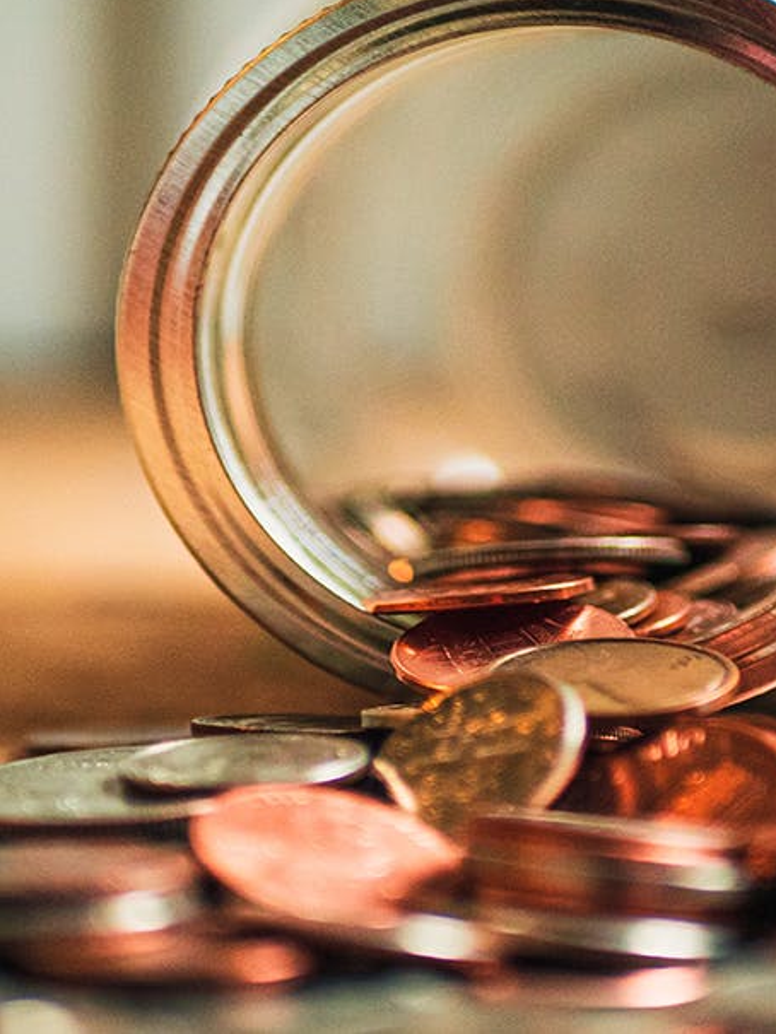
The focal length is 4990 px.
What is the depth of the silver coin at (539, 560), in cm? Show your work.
Endpoints: (391, 563), (688, 550)
Physical span: about 2.5 cm
Span in the image = sqrt((688 - 391)^2 + (563 - 550)^2) = 297 px
Depth = focal length * physical span / span in the image = 4990 * 2.5 / 297 = 42.0 cm
